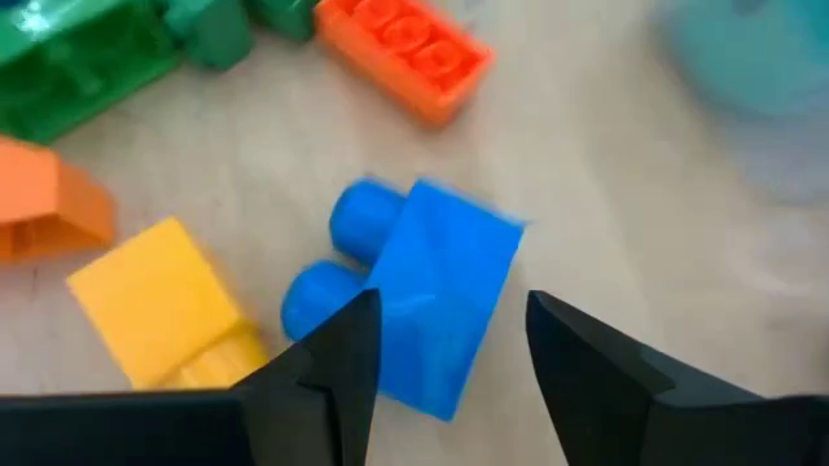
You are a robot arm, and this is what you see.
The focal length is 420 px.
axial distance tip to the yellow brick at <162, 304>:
0.6 centimeters
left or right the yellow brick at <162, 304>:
left
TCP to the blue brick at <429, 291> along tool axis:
0.9 centimeters
